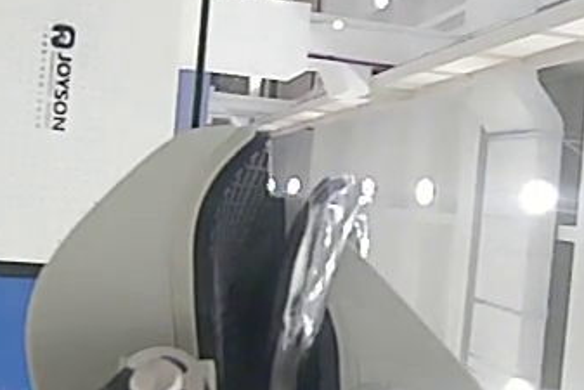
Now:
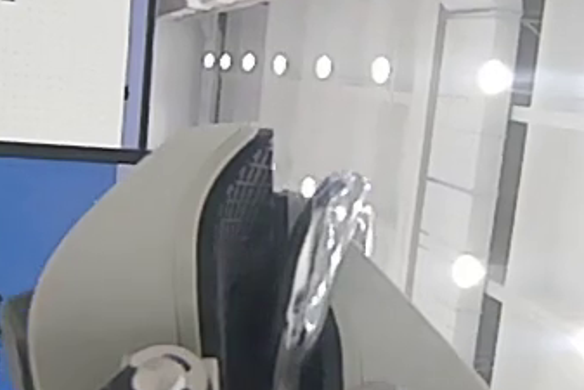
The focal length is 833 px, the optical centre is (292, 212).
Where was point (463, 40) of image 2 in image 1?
[505, 161]
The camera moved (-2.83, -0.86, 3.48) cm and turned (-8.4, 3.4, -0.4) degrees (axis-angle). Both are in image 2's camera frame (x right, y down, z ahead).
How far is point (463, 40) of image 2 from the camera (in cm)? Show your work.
Match in image 1: (505, 161)
Lens distortion: small
Corrected for the turn = (505, 161) rotated by (8.4, -3.4, 0.4) degrees = (457, 39)
Shift in x = 457 − 463 = -6 px, too small to triangulate
Estimated depth ≈ 616.7 cm
